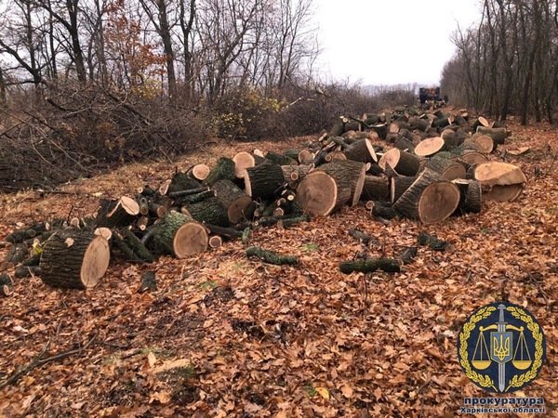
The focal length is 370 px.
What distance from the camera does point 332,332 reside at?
11.6 ft

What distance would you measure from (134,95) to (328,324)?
1095 centimetres

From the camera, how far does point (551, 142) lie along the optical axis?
12242 mm

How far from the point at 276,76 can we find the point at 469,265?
23.8 metres

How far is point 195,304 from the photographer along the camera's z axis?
403cm

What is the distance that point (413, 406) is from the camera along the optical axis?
9.04 ft

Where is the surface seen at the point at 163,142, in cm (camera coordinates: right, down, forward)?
(-369, -212, 1190)

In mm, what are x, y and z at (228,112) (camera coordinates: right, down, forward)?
(-2145, -4074, 15812)

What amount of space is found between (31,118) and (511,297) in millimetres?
11084

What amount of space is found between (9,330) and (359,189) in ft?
17.4

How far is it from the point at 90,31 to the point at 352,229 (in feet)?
65.2

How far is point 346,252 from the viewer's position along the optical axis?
5.02m

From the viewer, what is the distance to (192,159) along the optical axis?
1166cm

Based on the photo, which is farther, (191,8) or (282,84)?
(282,84)

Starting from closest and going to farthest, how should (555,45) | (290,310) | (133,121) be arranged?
(290,310) → (133,121) → (555,45)

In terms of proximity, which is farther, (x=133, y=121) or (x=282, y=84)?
(x=282, y=84)

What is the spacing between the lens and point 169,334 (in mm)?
3592

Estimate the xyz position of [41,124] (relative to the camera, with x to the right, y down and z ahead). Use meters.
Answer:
(-6.30, -2.25, 9.90)

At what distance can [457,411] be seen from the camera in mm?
2705

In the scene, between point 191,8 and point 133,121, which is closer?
point 133,121

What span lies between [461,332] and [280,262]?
2223 mm

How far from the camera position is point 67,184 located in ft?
29.3

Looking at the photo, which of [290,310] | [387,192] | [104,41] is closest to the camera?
[290,310]
